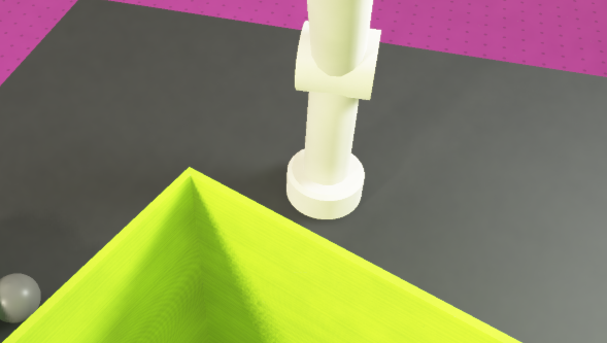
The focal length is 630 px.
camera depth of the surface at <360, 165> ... 0.607 m
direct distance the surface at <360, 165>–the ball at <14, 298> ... 0.327 m
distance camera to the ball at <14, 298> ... 0.483 m
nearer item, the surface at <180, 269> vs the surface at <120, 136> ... the surface at <180, 269>
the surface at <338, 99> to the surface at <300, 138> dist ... 0.172 m
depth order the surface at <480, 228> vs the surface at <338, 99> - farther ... the surface at <480, 228>
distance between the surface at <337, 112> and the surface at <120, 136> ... 0.270 m
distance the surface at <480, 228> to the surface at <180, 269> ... 0.334 m
